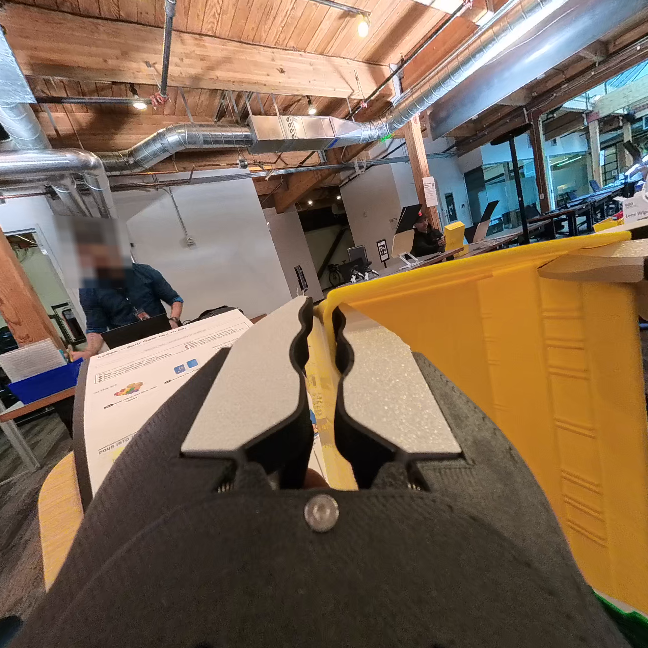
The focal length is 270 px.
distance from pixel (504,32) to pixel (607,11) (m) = 0.91
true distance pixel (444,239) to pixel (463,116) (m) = 2.04
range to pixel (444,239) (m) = 3.21
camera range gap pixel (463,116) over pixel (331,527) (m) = 3.74
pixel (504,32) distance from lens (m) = 2.67
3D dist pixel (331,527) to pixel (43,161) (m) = 3.25
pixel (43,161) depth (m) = 2.09
